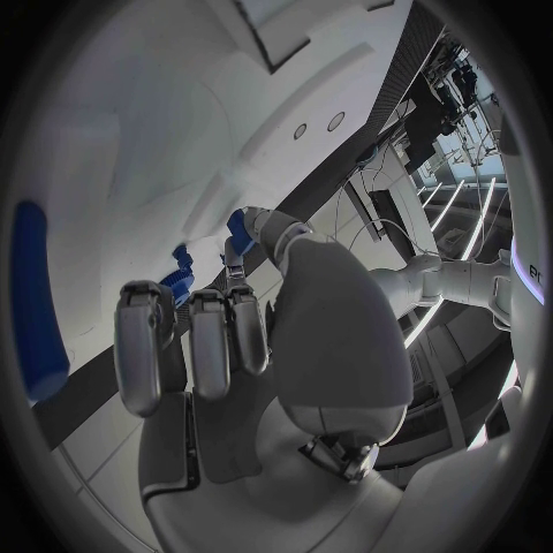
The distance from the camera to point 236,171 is 100mm.
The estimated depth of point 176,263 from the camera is 144mm.
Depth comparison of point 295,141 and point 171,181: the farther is point 295,141.
